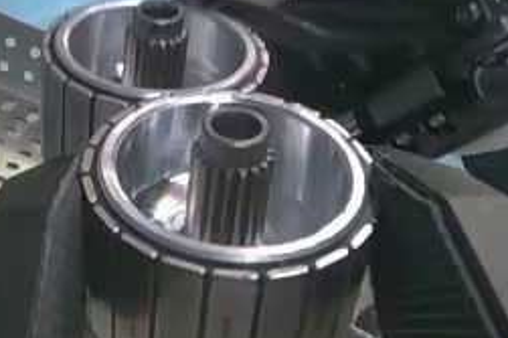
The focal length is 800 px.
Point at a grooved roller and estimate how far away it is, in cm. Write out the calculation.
Position in the image: (229, 304)
Edges: (88, 244), (361, 244)
Size in pixels = 361 - 88 = 273 px
Actual size ≈ 3.1 cm
Depth = focal length * actual size / size in pixels = 800 * 3.1 / 273 = 9.1 cm
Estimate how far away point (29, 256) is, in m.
0.077
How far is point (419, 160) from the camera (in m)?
0.097
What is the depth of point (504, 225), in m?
0.077
